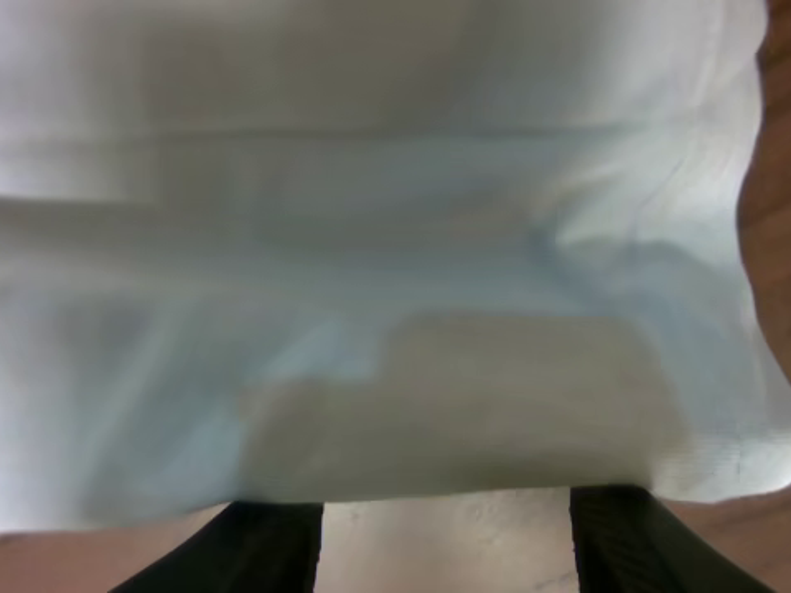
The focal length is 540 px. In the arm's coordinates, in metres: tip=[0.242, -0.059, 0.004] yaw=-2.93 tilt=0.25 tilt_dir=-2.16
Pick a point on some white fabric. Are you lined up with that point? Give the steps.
White fabric: pixel (335, 269)
Spot straight below the gripper: (430, 442)
Offset right in the image ≈ -0.018 m
Offset up in the image ≈ 0.038 m
Image right, in the arm's axes = (cos(yaw), sin(yaw)) = (cos(-2.93), sin(-2.93)) = (-0.978, -0.210)
Image up, in the arm's axes = (-sin(yaw), cos(yaw)) = (0.210, -0.978)
Move = offset right × image right + offset up × image up = -0.018 × (-0.978, -0.210) + 0.038 × (0.210, -0.978) = (0.026, -0.033) m
Target = tip + move = (0.242, -0.059) + (0.026, -0.033) = (0.268, -0.092) m
Distance to move = √(0.026² + (-0.033)²) = 0.042 m
Lined up (within 0.02 m)? 0.042 ≥ 0.02, so no
